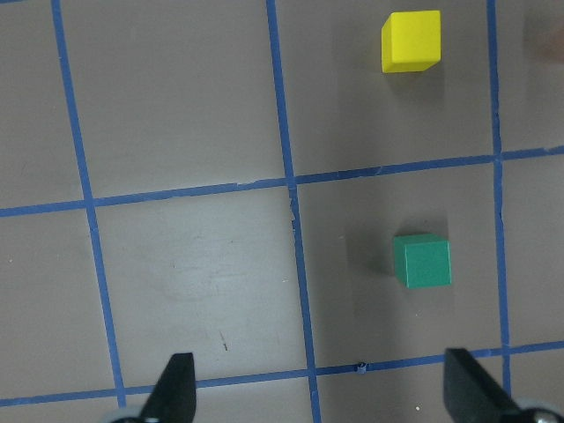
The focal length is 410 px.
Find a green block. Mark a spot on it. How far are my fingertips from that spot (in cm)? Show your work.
Where the fingertips would meet: pixel (315, 359), depth ≈ 16.0 cm
Green block: pixel (421, 256), depth ≈ 43.9 cm
Ahead = object depth - fingertip depth = 43.9 - 16.0 = 27.9 cm
Right of the fingertips ≈ 13.5 cm
Down from the fingertips ≈ -1.0 cm
Total distance = √(ahead² + right² + down²) = √(27.9² + 13.5² + (-1.0)²) = 31.0 cm
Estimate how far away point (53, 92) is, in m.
0.47
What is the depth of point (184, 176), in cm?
47.8
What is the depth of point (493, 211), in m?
0.48
